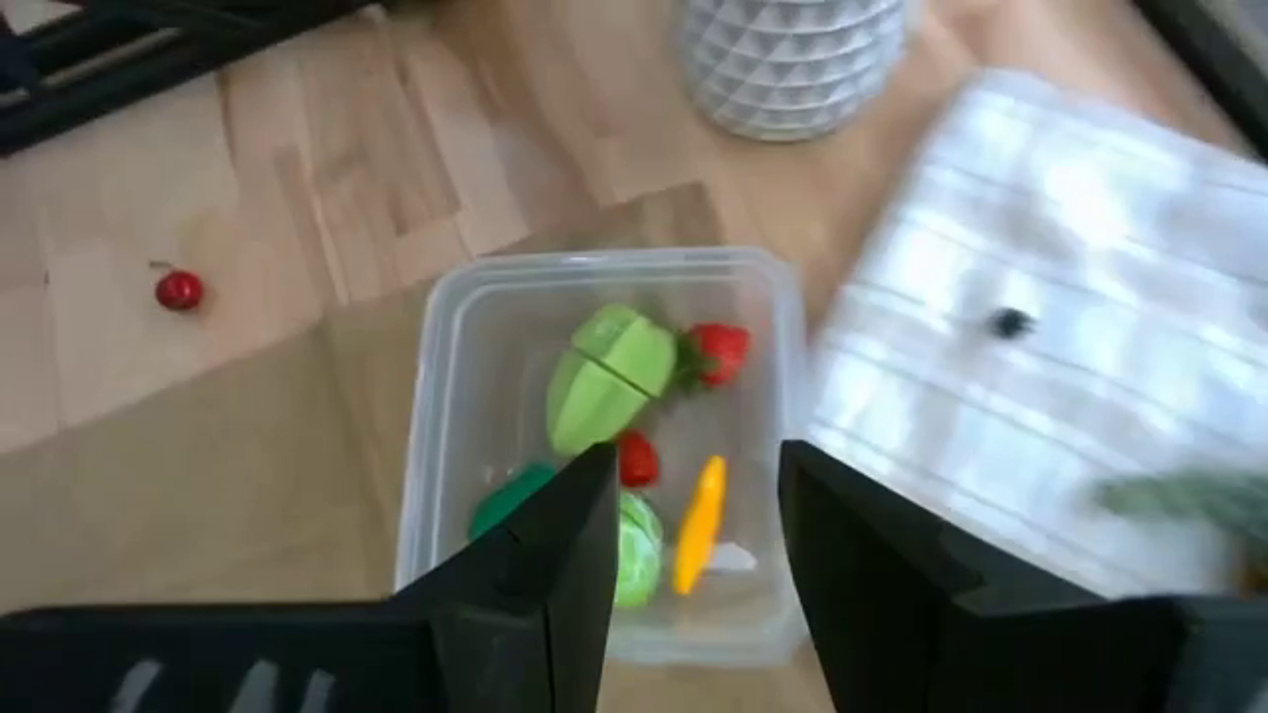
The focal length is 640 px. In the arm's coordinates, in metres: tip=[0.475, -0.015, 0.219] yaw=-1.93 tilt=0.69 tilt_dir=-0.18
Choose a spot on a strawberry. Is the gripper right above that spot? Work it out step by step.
Strawberry: pixel (636, 454)
Spot straight below the gripper: (730, 534)
Offset right in the image ~ -0.044 m
Offset up in the image ~ 0.037 m
Image right, in the arm's axes = (cos(yaw), sin(yaw)) = (cos(-1.93), sin(-1.93)) = (-0.352, -0.936)
Image up, in the arm's axes = (-sin(yaw), cos(yaw)) = (0.936, -0.352)
Move = offset right * image right + offset up * image up = -0.044 * (-0.352, -0.936) + 0.037 * (0.936, -0.352) = (0.050, 0.028) m
Target = tip + move = (0.475, -0.015) + (0.050, 0.028) = (0.525, 0.013) m
Distance to move = sqrt(0.050**2 + 0.028**2) = 0.057 m
Lined up (within 0.02 m)? 0.057 >= 0.02, so no
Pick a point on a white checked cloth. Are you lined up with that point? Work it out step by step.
White checked cloth: pixel (1080, 218)
Spot straight below the gripper: (730, 534)
Offset right in the image ~ 0.181 m
Offset up in the image ~ 0.152 m
Image right, in the arm's axes = (cos(yaw), sin(yaw)) = (cos(-1.93), sin(-1.93)) = (-0.352, -0.936)
Image up, in the arm's axes = (-sin(yaw), cos(yaw)) = (0.936, -0.352)
Move = offset right * image right + offset up * image up = 0.181 * (-0.352, -0.936) + 0.152 * (0.936, -0.352) = (0.079, -0.223) m
Target = tip + move = (0.475, -0.015) + (0.079, -0.223) = (0.554, -0.238) m
Distance to move = sqrt(0.079**2 + (-0.223)**2) = 0.237 m
Lined up (within 0.02 m)? 0.237 >= 0.02, so no
